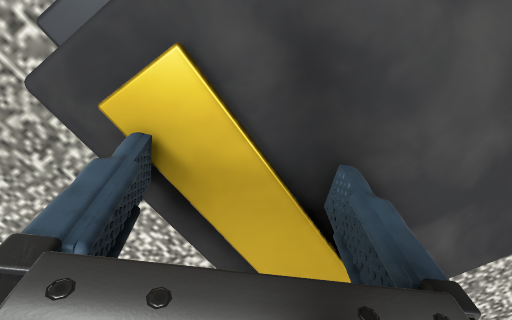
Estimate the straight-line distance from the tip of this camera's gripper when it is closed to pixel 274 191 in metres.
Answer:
0.019

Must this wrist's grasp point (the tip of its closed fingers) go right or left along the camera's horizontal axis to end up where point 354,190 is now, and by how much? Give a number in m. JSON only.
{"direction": "right", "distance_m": 0.050}

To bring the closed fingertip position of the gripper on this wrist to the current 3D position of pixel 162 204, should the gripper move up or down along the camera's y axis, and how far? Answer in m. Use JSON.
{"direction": "down", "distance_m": 0.020}

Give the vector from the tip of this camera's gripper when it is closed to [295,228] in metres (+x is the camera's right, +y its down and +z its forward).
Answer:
(0.029, 0.033, 0.017)

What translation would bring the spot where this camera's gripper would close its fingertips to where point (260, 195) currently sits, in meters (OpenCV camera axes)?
(0.008, 0.012, 0.006)

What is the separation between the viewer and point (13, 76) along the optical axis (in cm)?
22.1

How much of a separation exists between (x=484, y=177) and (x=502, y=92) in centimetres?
5.0

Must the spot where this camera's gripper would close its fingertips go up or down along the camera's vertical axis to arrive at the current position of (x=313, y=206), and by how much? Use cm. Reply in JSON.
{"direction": "down", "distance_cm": 2.1}

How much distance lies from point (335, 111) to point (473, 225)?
122mm

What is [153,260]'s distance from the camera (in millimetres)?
313

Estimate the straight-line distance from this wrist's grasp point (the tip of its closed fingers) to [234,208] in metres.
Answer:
0.023

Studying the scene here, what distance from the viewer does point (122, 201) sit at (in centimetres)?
10.8

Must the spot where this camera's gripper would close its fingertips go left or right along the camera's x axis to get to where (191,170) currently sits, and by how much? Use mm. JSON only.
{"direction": "left", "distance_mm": 28}

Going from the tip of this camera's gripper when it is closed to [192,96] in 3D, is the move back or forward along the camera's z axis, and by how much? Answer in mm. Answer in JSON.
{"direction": "back", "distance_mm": 21}

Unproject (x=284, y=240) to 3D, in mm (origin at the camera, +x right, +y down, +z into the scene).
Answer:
(17, 48, 175)

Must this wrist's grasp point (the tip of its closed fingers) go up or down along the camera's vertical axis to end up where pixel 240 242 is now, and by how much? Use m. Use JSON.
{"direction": "down", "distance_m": 0.043}

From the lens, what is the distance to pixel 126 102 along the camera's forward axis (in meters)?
0.134

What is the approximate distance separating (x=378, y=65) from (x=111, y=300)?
137 mm

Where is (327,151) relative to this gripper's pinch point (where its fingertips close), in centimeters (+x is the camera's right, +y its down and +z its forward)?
(4.5, -1.1, 0.4)

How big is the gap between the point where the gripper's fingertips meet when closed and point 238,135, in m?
0.022
